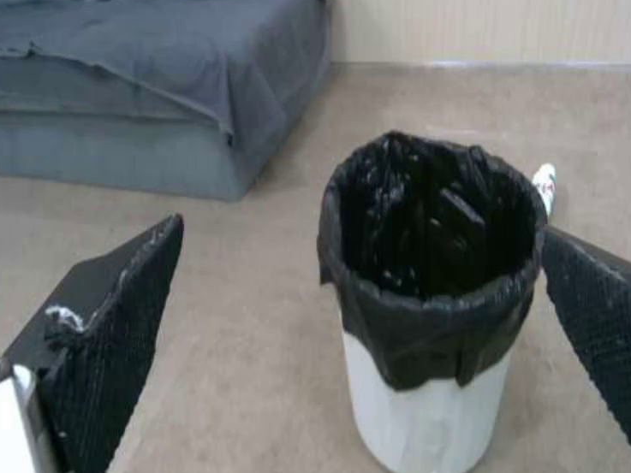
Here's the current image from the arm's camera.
nearest pick (pixel (194, 336), the bin at (429, 413)) = The bin at (429, 413)
measured distance the bin at (429, 413) to pixel (67, 96) = 0.995 metres
pixel (67, 96) range from camera = 1.008 metres
distance camera to pixel (231, 71) = 0.864 metres
